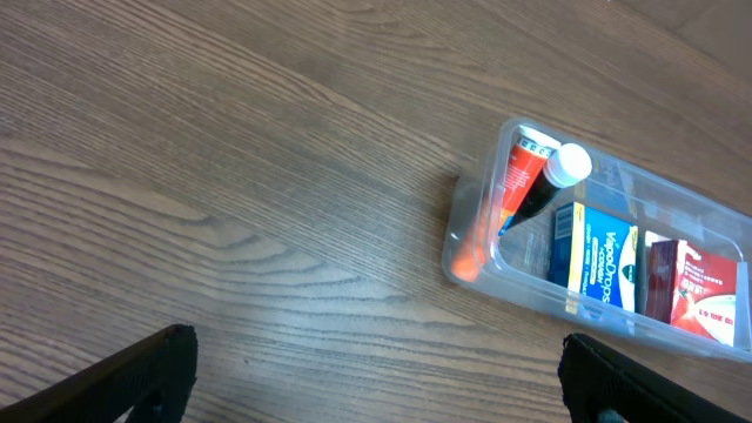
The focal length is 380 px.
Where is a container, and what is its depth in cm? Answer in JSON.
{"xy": [623, 189], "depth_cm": 35.5}
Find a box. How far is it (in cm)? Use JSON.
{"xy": [593, 256], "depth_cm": 37.1}
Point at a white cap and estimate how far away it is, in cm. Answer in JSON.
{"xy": [568, 168], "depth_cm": 29.0}
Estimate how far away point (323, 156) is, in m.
0.353
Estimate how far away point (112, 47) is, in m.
0.322
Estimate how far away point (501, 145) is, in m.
0.298
